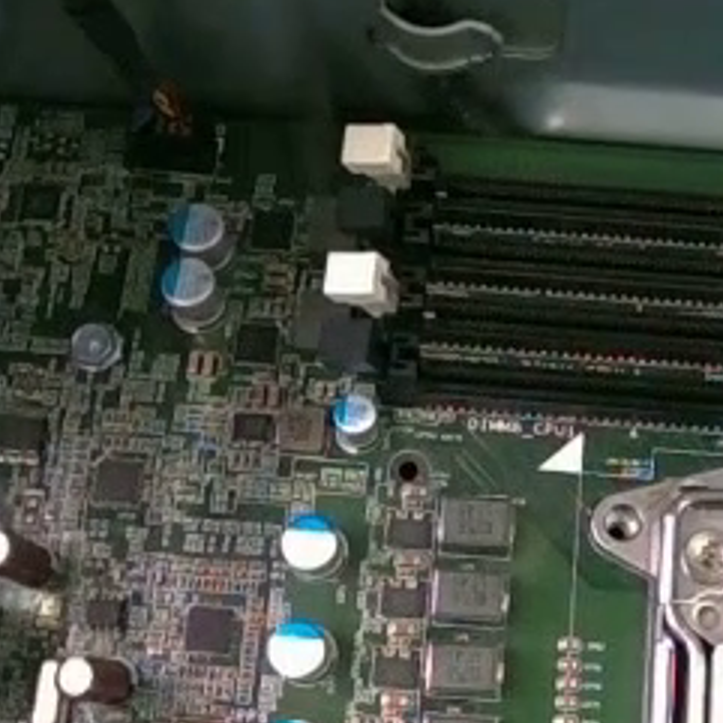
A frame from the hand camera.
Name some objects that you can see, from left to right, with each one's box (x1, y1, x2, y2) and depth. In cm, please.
brown cylindrical capacitor: [57, 654, 135, 705]; 16.0 cm
blue-topped capacitor: [159, 255, 225, 333]; 17.7 cm
blue-topped capacitor: [168, 201, 237, 270]; 17.9 cm
blue-topped capacitor: [264, 618, 336, 684]; 16.4 cm
blue-topped capacitor: [279, 513, 348, 579]; 16.8 cm
blue-topped capacitor: [330, 393, 381, 453]; 17.3 cm

